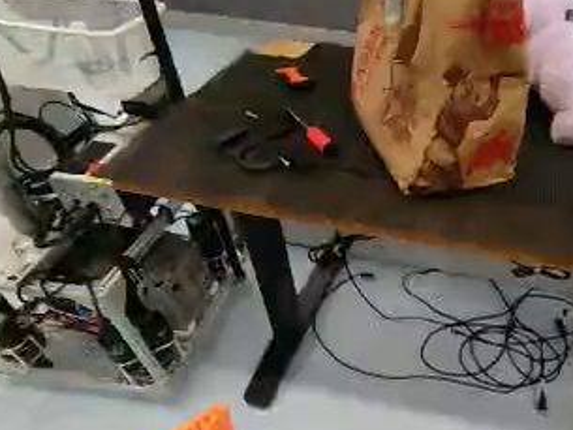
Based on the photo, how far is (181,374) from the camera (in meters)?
1.260

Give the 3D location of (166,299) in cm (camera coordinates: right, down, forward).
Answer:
(-27.4, 20.4, 115.0)

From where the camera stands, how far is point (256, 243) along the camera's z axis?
1.074 m

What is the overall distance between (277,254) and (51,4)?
0.700 m

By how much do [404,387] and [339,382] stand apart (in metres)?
0.178

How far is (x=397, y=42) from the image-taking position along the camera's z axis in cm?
64.7

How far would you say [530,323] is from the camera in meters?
1.200

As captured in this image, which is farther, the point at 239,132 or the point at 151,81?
the point at 151,81

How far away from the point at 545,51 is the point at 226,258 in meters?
1.006

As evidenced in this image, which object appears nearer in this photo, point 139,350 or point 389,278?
point 139,350

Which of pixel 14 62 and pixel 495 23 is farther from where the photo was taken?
pixel 14 62

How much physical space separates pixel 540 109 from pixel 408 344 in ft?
2.300

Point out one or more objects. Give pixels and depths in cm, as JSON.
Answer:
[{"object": "paper bag", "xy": [446, 55], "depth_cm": 57.4}]

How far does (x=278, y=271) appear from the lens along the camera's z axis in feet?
3.776

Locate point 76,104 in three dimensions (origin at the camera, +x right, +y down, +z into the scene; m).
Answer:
(-0.426, -0.216, 1.197)

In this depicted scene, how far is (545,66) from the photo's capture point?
74.0 centimetres

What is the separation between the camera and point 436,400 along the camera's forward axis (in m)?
1.053

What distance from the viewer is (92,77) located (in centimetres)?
114.5
